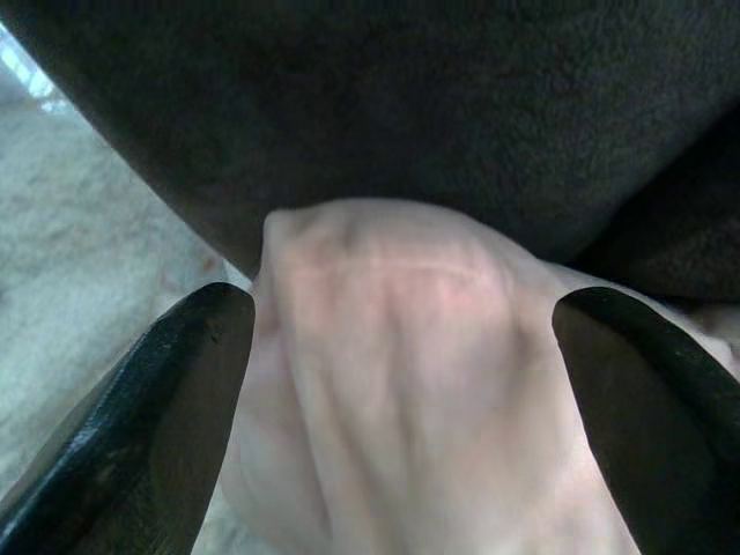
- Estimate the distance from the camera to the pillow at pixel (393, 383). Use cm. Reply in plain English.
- Relative to the camera, the pillow at pixel (393, 383) sits at a depth of 11.3 cm.
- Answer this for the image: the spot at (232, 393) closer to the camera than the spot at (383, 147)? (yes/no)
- yes
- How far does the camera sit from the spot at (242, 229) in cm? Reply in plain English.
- The distance between the lens and the spot at (242, 229) is 20.6 cm.
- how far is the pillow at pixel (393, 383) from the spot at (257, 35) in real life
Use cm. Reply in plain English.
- Measured point to point, the spot at (257, 35) and the pillow at pixel (393, 383) are 9.0 cm apart.
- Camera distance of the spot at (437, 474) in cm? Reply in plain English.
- Along the camera's viewing axis, the spot at (437, 474) is 11.9 cm out.
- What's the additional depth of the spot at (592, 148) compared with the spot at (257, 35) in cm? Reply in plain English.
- The depth of the spot at (592, 148) exceeds that of the spot at (257, 35) by 4.6 cm.
